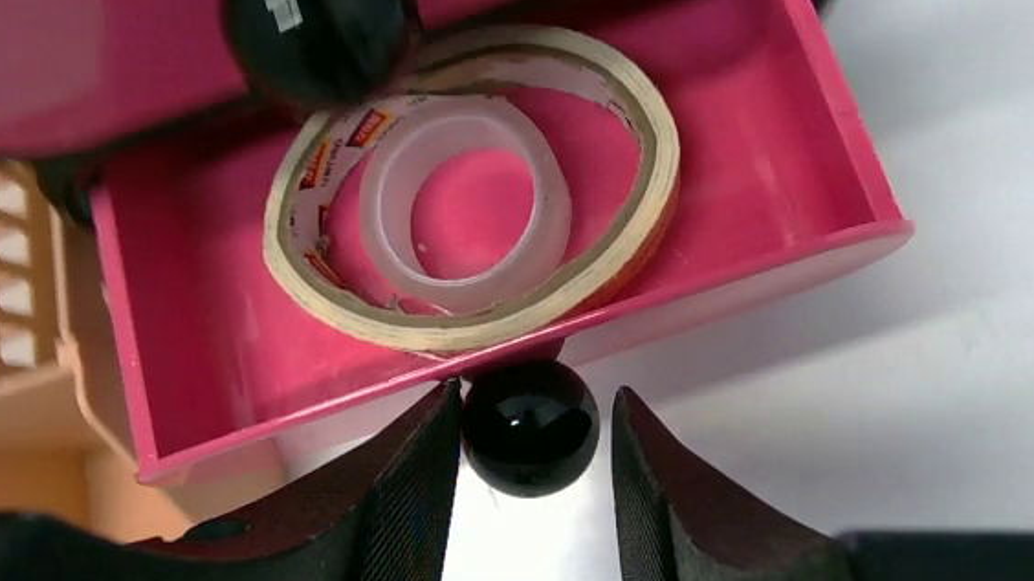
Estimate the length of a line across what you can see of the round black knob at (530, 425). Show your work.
Physical size ≈ 2.6 cm
Opposite edges: (530, 363), (530, 495)
Size in pixels = 495 − 363 = 132 px
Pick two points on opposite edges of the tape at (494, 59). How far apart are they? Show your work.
Physical size ≈ 10.0 cm
Opposite edges: (273, 275), (667, 110)
Size in pixels = √((667 − 273)² + (275 − 110)²) = 427 px
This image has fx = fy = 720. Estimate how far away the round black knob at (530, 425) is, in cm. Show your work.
Depth = focal length × physical size ÷ size in pixels = 720 × 2.6 ÷ 132 = 14.2 cm
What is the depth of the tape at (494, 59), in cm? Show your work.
Depth = focal length × physical size ÷ size in pixels = 720 × 10.0 ÷ 427 = 16.9 cm
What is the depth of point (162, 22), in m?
0.120
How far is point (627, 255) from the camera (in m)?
0.146
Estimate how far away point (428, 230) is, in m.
0.183
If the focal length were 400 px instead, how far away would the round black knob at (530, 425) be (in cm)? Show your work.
Depth = focal length × physical size ÷ size in pixels = 400 × 2.6 ÷ 132 = 7.9 cm
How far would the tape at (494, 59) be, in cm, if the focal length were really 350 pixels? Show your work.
Depth = focal length × physical size ÷ size in pixels = 350 × 10.0 ÷ 427 = 8.2 cm
